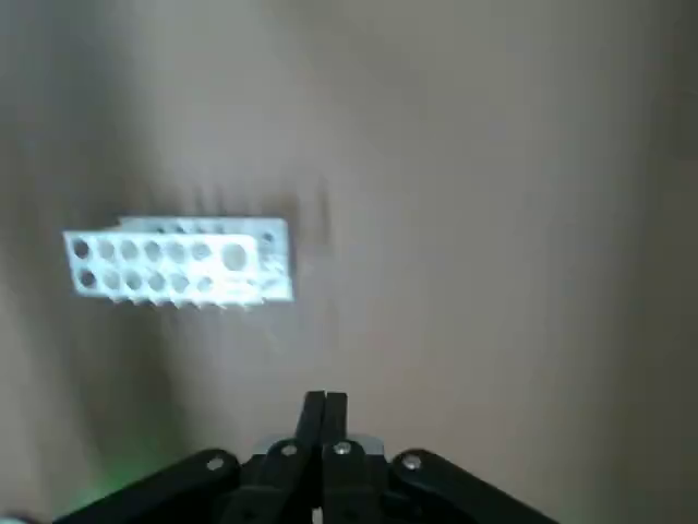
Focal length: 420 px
<question>Q: distance between point column 350, row 171 and the rack @ column 181, row 266, in mm? A rough figure will do.</question>
<answer>205 mm</answer>
<question>Depth ordering question: point column 384, row 311 in front of the rack @ column 181, row 266 relative to the camera? Write 1 for yes and 0 for no.</question>
<answer>0</answer>
<question>From the camera, how far is point column 249, row 69, in mm? A rough figure will do.</question>
<answer>458 mm</answer>
<question>How far back from the lens is point column 646, row 223, in mm? A rough figure will do.</question>
<answer>419 mm</answer>
<question>Point column 99, row 162 closer than point column 157, row 276? Write 1 for yes and 0 for no.</question>
<answer>0</answer>
<question>Point column 153, row 16: more than 200 mm from the lens or not? Write 1 for yes and 0 for no.</question>
<answer>1</answer>
<question>what's the real distance point column 384, row 311 to point column 249, row 69
Use mm. A rough figure will do.</question>
<answer>311 mm</answer>
<question>i need the depth for point column 350, row 171
Use mm. A rough figure will do.</question>
<answer>466 mm</answer>
